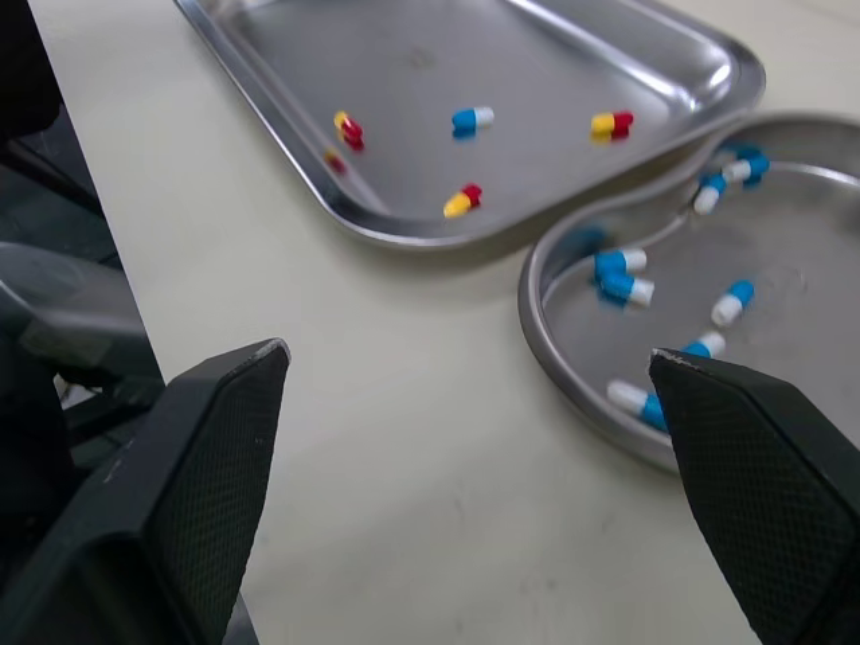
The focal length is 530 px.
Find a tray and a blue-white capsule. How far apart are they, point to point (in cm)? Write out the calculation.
Tray: at (401, 63), depth ≈ 29.3 cm
Blue-white capsule: at (708, 341), depth ≈ 16.6 cm
Gap across the image ≈ 18.4 cm
Depth gap = 29.3 - 16.6 = 12.7 cm
Distance = √(gap across the image² + depth gap²) = √(18.4² + 12.7²) = 22.4 cm
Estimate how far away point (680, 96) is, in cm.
25.6
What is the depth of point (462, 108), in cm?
26.4
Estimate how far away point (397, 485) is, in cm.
15.4
